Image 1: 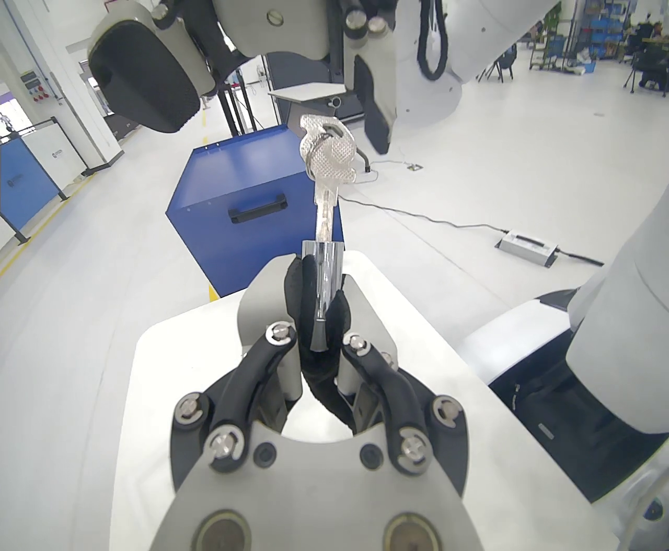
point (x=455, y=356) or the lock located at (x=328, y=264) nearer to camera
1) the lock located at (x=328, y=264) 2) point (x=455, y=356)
1
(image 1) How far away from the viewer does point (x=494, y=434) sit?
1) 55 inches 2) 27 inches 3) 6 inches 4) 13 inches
4
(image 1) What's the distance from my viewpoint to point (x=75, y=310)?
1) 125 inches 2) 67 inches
2
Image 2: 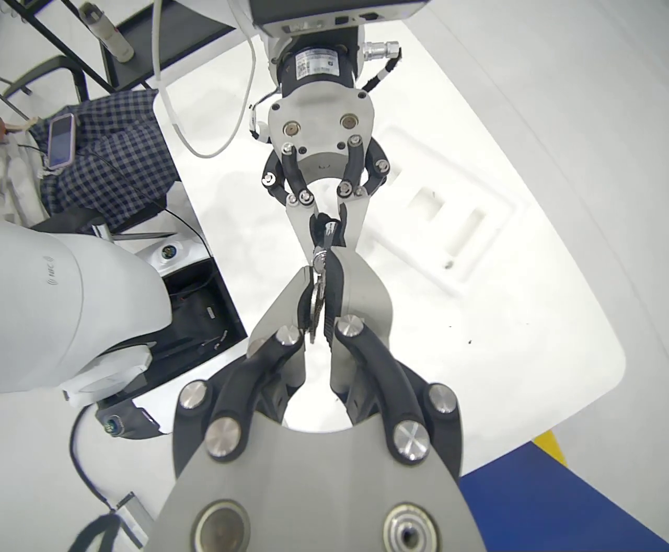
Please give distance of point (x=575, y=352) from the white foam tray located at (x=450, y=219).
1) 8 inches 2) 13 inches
2
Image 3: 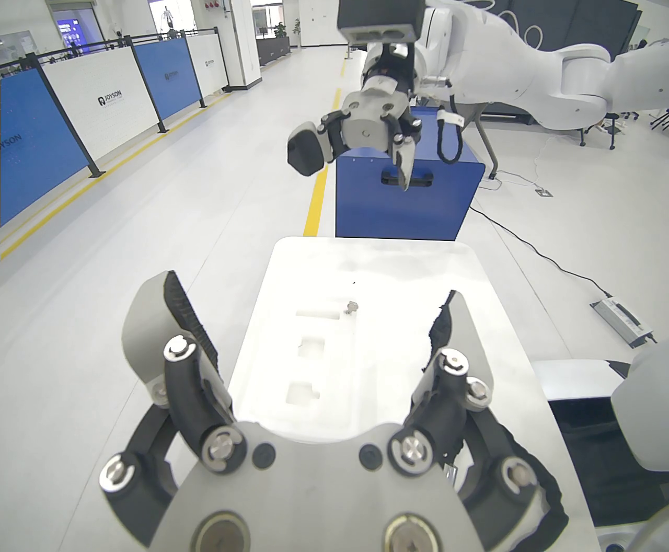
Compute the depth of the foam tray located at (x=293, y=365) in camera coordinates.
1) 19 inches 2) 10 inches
1
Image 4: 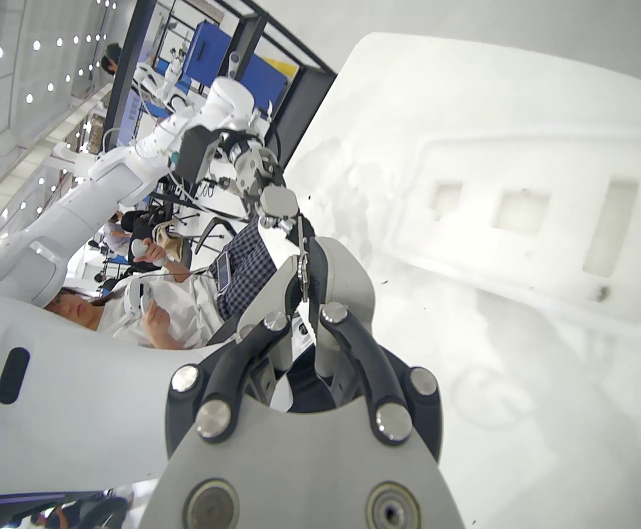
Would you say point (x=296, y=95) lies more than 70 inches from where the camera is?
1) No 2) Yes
1
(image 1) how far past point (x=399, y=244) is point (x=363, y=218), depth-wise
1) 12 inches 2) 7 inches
1
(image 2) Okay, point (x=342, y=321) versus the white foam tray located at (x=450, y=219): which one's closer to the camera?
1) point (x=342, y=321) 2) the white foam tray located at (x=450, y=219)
1
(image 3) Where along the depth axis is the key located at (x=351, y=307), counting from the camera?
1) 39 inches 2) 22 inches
2
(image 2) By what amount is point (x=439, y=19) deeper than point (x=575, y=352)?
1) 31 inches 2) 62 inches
1
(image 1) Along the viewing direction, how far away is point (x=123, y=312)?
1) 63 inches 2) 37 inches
1
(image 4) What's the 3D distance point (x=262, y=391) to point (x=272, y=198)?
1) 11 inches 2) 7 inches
1
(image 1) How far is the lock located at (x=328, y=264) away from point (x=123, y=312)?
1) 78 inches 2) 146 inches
1
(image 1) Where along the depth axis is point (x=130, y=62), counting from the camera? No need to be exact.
4 inches.
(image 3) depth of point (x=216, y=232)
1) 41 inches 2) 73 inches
2
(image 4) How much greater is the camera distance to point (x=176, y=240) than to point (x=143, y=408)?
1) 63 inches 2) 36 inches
1
